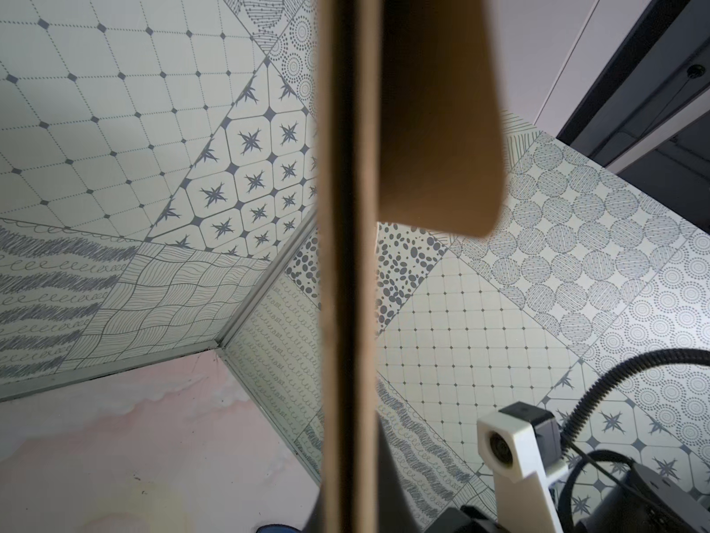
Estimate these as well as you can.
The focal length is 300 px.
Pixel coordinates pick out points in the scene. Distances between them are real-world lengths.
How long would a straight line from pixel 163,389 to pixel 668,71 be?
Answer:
roughly 346.0 cm
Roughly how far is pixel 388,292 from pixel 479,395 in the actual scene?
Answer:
Straight line: 30.8 cm.
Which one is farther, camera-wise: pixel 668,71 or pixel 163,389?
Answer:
Pixel 668,71.
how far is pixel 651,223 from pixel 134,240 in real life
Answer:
My estimate is 97.9 cm.
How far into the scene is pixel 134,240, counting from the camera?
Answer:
Roughly 48.1 cm from the viewpoint.
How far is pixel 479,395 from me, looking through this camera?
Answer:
It's roughly 69.4 cm from the lens.
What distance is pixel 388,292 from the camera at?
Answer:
Roughly 77.5 cm.
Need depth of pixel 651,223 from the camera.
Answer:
Roughly 61.0 cm.
